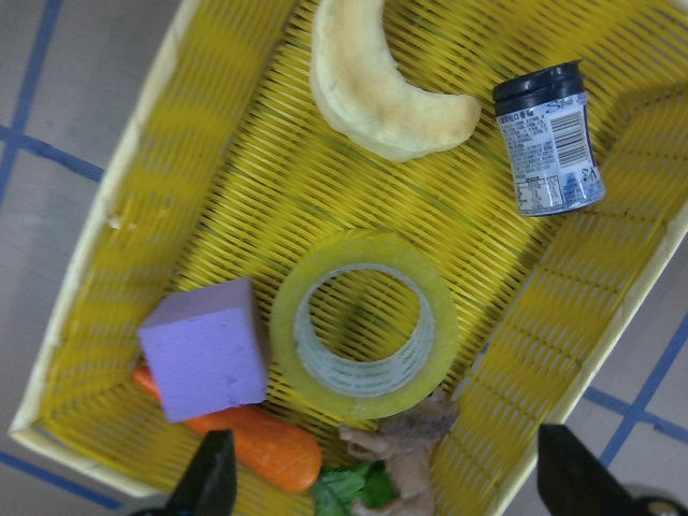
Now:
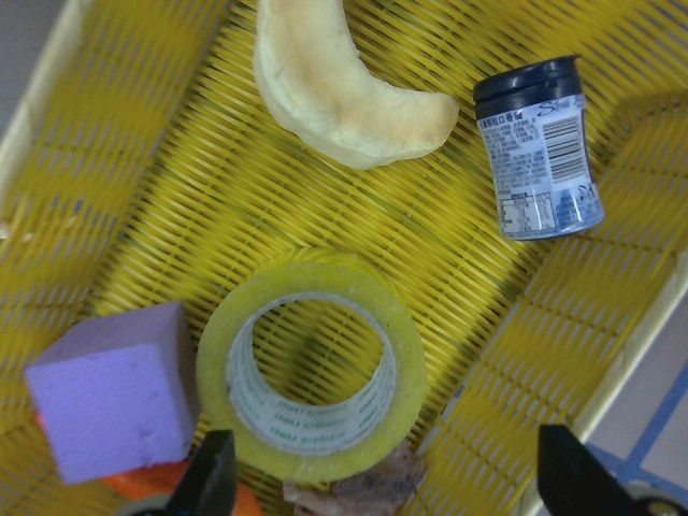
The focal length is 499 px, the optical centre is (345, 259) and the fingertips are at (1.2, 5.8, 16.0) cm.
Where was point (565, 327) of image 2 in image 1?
[575, 288]
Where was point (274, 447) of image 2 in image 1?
[334, 391]
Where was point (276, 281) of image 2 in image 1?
[334, 255]
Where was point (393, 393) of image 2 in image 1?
[431, 344]
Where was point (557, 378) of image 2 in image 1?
[568, 331]
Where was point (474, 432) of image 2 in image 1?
[499, 380]
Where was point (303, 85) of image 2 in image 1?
[353, 95]
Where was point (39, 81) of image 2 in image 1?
[144, 101]
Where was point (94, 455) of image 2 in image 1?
[192, 398]
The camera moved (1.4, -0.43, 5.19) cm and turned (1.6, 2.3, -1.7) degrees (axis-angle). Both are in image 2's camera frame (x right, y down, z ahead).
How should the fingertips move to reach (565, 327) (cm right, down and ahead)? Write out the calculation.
Match in image 1: (575, 288)
Lens distortion: small
Corrected for the turn = (575, 288) rotated by (-1.6, -2.3, 1.7) degrees = (550, 308)
Shift in y = 308 - 327 = -19 px
Pixels from centre = 308 - 259 = 49 px
Depth = (focal length * move down - pixels from centre * move ahead) / shift = (499 * (-0.43) - 49 * 5.19) / (-19) = (-214.57 - 254.31) / (-19) = -468.88 / (-19) = 24.7 cm
Right of the camera = (x - centre x) * depth / focal length = (565 - 345) * 24.7 / 499 = 10.9 cm
Down from the camera = (y - centre y) * depth / focal length = (327 - 259) * 24.7 / 499 = 3.4 cm
From the fingertips = (right, down, depth) - fingertips = (10.9, 3.4, 24.7) - (1.2, 5.8, 16.0) = (9.7, -2.4, 8.7) cm
Between the fingers? no
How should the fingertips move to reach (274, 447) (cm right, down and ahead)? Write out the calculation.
Match in image 1: (334, 391)
Lens distortion: small
Corrected for the turn = (334, 391) rotated by (-1.6, -2.3, 1.7) degrees = (310, 406)
Shift in y = 406 - 447 = -41 px
Pixels from centre = 406 - 259 = 147 px
Depth = (focal length * move down - pixels from centre * move ahead) / shift = (499 * (-0.43) - 147 * 5.19) / (-41) = (-214.57 - 762.93) / (-41) = -977.5 / (-41) = 23.8 cm
Right of the camera = (x - centre x) * depth / focal length = (274 - 345) * 23.8 / 499 = -3.4 cm
Down from the camera = (y - centre y) * depth / focal length = (447 - 259) * 23.8 / 499 = 9.0 cm
From the fingertips = (right, down, depth) - fingertips = (-3.4, 9.0, 23.8) - (1.2, 5.8, 16.0) = (-4.6, 3.2, 7.8) cm
Between the fingers? no
